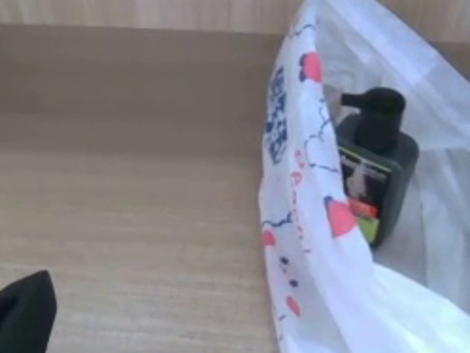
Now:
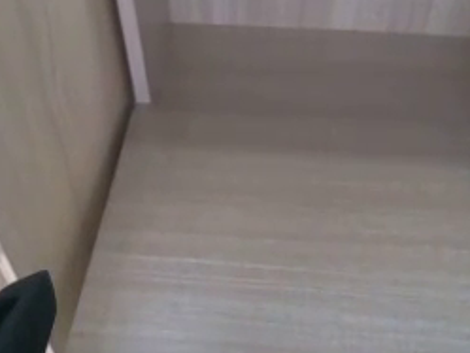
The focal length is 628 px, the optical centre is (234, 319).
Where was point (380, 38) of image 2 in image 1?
[188, 37]
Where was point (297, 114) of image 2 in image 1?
[83, 113]
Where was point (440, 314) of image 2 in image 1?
[169, 312]
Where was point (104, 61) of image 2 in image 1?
out of view
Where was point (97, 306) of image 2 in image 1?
out of view
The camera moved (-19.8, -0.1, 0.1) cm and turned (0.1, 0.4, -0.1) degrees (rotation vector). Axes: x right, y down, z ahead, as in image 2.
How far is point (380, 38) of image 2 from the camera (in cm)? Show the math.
In image 1: (188, 37)
Lens distortion: small
Without the rotation = (188, 37) rotated by (-0.1, -0.4, 0.1) degrees = (184, 38)
Parallax in x = 184 - 380 = -196 px
Pixels from centre = 184 - 234 = -50 px
Depth = (focal length * move right - pixels from centre * move ahead) / parallax = (628 * (-19.8) - (-50) * 0.1) / (-196) = (-12434.4 - (-5)) / (-196) = -12429.4 / (-196) = 63.4 cm
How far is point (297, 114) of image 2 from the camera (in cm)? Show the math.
In image 1: (83, 113)
Lens distortion: small
Without the rotation = (83, 113) rotated by (-0.1, -0.4, 0.1) degrees = (79, 114)
Parallax in x = 79 - 297 = -218 px
Pixels from centre = 79 - 234 = -155 px
Depth = (focal length * move right - pixels from centre * move ahead) / parallax = (628 * (-19.8) - (-155) * 0.1) / (-218) = (-12434.4 - (-15.5)) / (-218) = -12418.9 / (-218) = 57.0 cm
